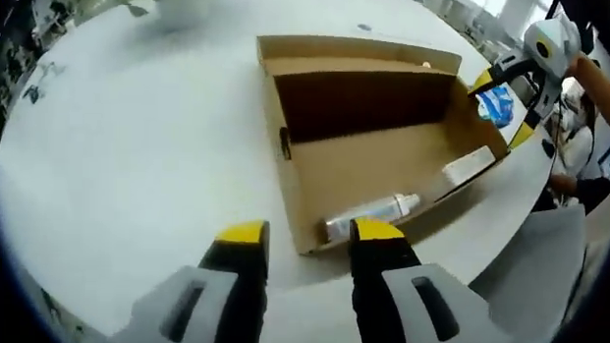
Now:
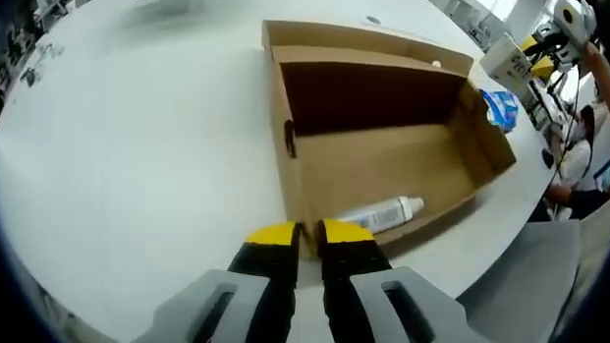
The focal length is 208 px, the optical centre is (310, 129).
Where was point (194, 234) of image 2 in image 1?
[200, 237]
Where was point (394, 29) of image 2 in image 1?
[386, 35]
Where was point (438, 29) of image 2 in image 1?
[431, 32]
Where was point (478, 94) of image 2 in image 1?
[469, 91]
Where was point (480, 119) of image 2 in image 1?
[473, 115]
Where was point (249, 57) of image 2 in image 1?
[246, 70]
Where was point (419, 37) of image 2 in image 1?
[412, 41]
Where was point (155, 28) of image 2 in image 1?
[156, 46]
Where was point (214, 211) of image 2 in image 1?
[219, 215]
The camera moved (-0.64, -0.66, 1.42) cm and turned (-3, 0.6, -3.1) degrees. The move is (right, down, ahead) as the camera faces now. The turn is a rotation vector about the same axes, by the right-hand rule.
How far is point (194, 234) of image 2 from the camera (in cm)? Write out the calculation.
Match in image 1: (200, 237)
Lens distortion: too large to triangulate
Depth by eye ≈ 15.5 cm
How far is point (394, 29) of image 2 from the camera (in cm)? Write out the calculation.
Match in image 1: (386, 35)
Lens distortion: too large to triangulate
Depth by eye ≈ 47.9 cm
